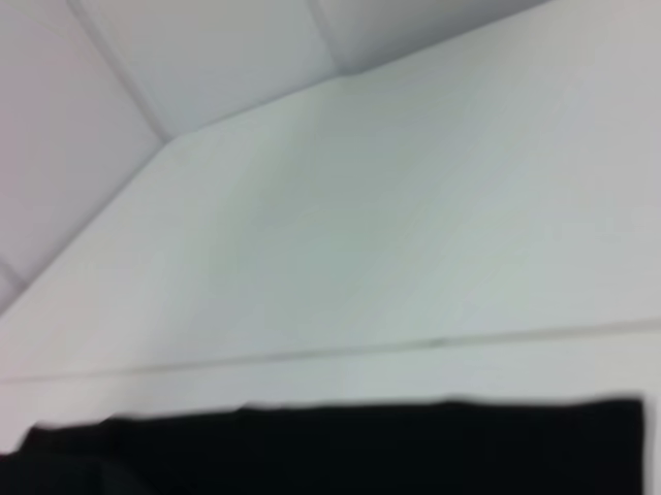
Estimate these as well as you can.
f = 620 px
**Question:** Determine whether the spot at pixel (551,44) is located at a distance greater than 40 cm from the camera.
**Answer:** Yes

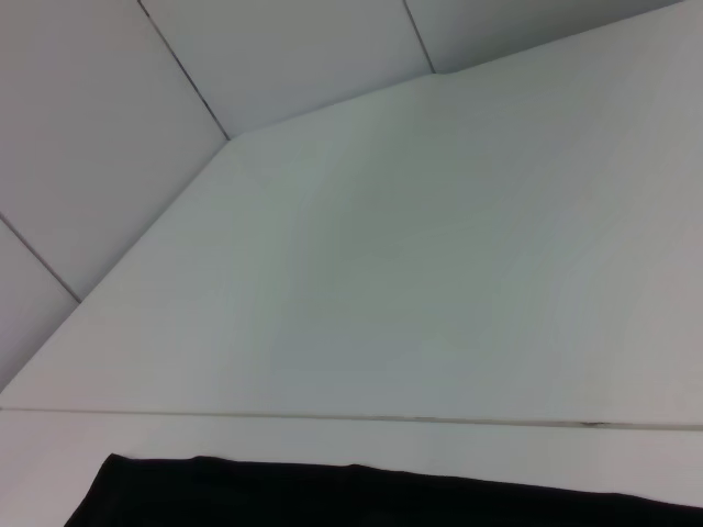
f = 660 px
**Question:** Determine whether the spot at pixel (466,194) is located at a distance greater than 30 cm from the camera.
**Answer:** Yes

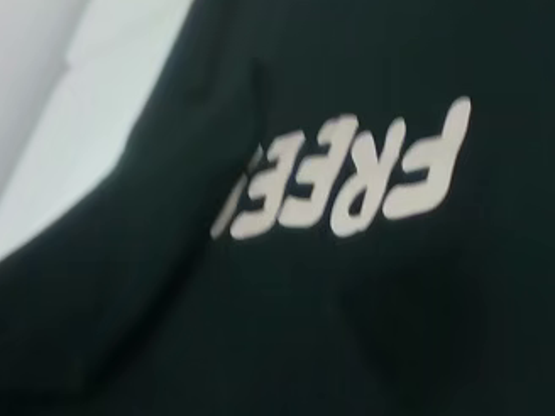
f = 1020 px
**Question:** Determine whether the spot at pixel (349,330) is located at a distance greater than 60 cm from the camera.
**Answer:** No

